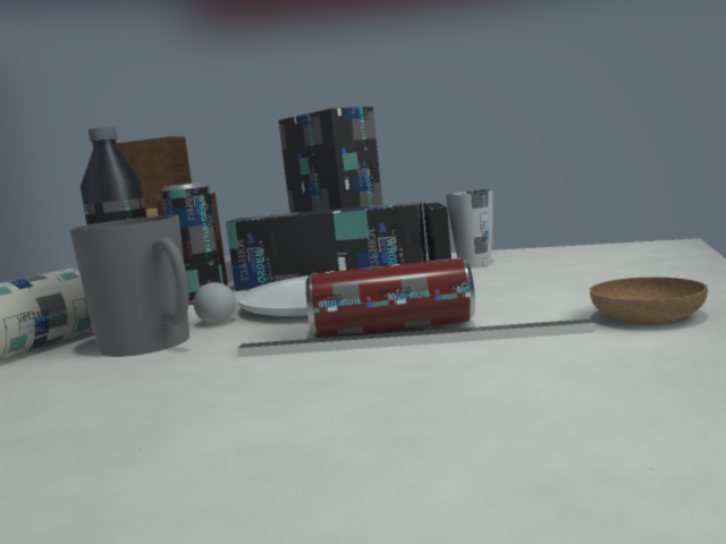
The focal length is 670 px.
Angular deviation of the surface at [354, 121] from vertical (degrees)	0
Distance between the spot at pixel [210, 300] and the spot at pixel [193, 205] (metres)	0.155
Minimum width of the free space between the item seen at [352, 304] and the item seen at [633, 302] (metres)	0.088
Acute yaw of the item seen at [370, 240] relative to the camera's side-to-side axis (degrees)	11
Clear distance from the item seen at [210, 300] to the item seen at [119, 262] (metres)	0.015
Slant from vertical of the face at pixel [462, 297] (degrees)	1
